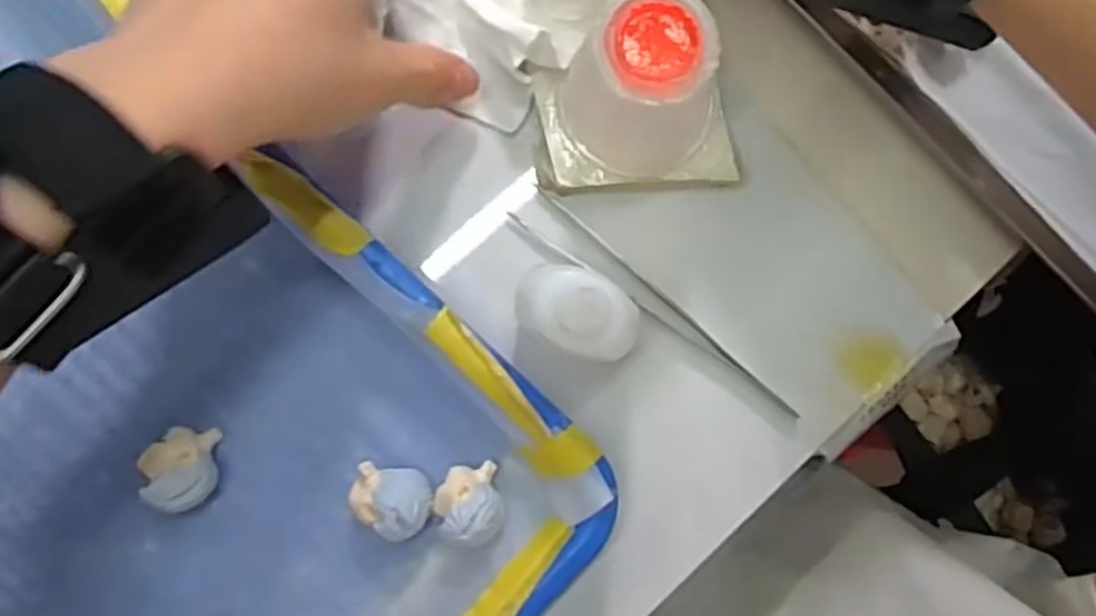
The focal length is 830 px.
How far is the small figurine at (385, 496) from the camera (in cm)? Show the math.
Opposite edges: (347, 500), (432, 500)
Actual size ~ 3.0 cm
Apparent size = 432 - 347 = 85 px
Distance = focal length * actual size / apparent size = 830 * 3.0 / 85 = 29.3 cm
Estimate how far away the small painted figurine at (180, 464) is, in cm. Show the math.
Opposite edges: (178, 425), (178, 513)
Actual size ~ 3.0 cm
Apparent size = 513 - 425 = 88 px
Distance = focal length * actual size / apparent size = 830 * 3.0 / 88 = 28.3 cm
